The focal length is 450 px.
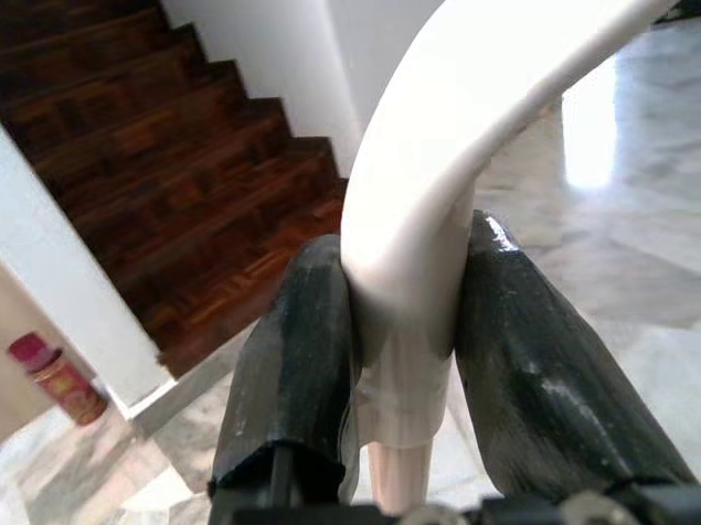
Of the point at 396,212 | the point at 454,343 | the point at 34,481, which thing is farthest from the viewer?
the point at 34,481

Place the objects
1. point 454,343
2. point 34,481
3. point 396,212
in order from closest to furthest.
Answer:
point 396,212 → point 454,343 → point 34,481

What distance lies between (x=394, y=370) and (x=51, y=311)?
3.612 feet

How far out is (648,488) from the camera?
0.074 metres

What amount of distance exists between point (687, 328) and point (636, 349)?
12.3 cm

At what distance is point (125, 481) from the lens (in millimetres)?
1066

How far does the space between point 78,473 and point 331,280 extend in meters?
1.366

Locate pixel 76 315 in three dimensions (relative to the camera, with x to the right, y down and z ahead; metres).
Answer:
(-0.610, 0.119, 0.998)

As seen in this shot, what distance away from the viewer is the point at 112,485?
106.7 cm

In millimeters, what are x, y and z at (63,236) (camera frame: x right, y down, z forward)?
(-612, -56, 952)

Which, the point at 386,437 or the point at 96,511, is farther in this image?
the point at 96,511

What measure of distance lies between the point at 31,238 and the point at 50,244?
0.111 feet

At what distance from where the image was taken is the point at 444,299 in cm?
7.2

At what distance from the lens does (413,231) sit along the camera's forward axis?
0.063m

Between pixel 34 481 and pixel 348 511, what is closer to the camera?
pixel 348 511

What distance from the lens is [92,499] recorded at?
105.4 cm

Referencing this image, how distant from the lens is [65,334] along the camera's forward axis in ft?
3.274

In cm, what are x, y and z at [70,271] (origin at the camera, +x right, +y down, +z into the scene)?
(-60.9, 2.0, 97.2)

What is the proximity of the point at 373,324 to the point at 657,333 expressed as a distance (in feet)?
3.788

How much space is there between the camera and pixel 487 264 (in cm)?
7.4

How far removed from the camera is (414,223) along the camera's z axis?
6.3 cm

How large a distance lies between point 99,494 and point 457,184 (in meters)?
1.289

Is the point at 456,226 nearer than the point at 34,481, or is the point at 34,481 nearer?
the point at 456,226
